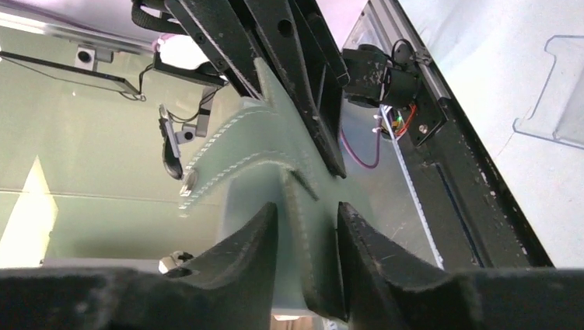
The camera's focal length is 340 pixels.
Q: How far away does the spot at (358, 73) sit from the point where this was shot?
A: 19.7 inches.
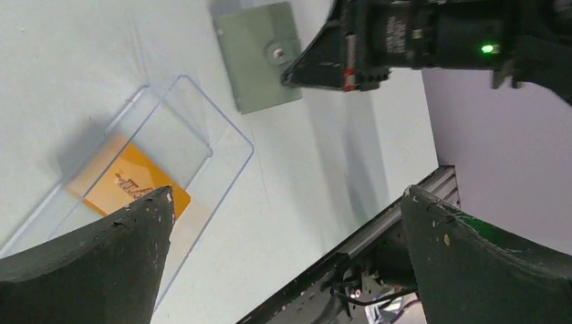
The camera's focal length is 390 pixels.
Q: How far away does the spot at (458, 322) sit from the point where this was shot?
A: 4.0 inches.
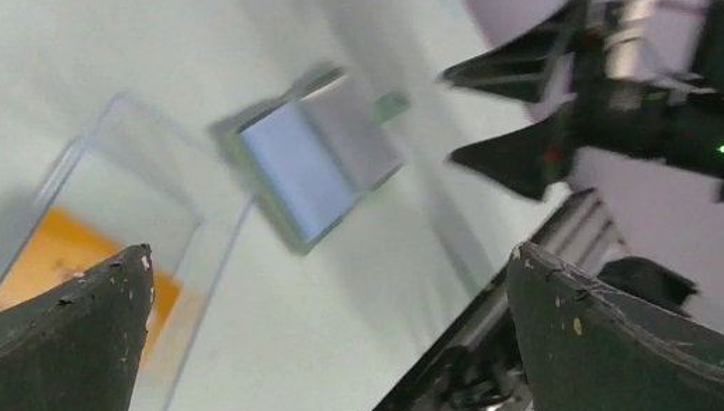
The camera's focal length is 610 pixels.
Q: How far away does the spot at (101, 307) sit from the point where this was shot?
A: 4.5 inches.
